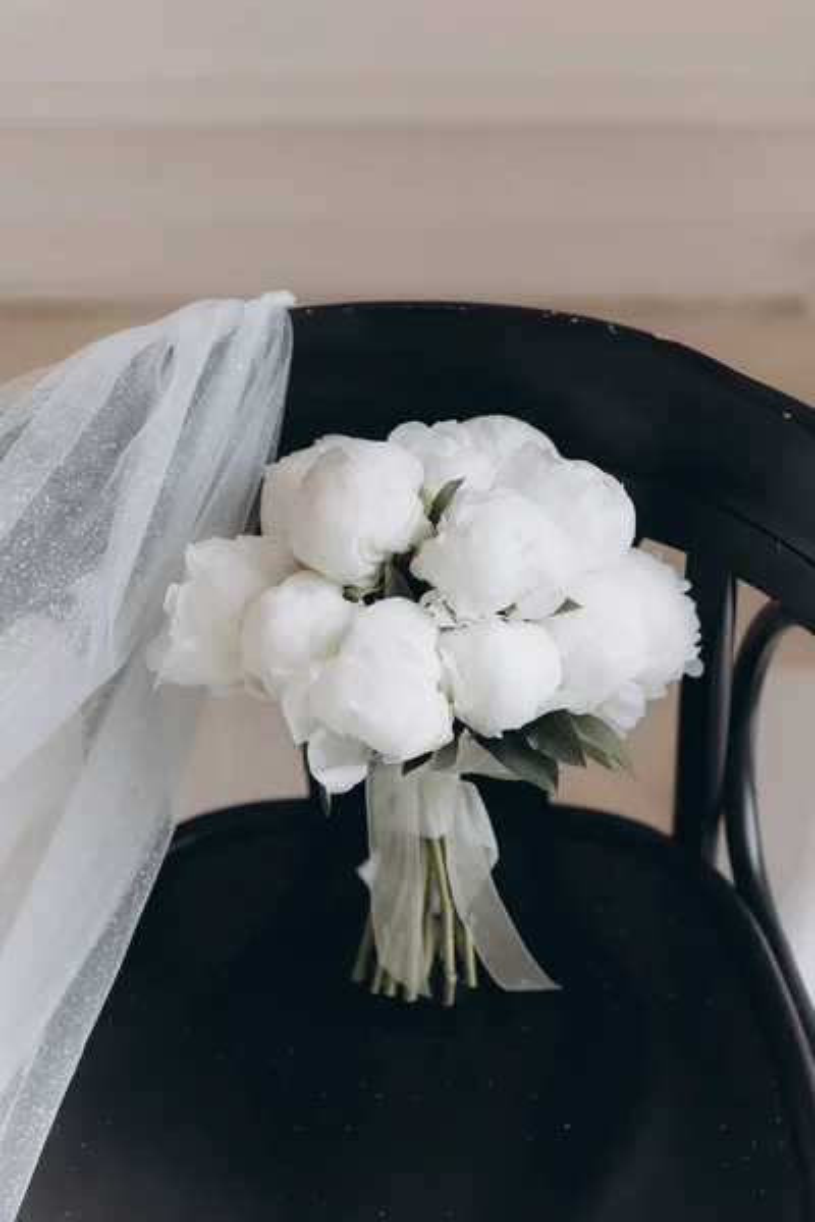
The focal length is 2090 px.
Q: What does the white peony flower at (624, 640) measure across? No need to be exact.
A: My estimate is 88 mm.
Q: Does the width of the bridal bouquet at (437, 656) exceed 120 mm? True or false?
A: True
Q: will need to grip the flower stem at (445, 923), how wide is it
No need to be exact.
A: Just about 6 mm.
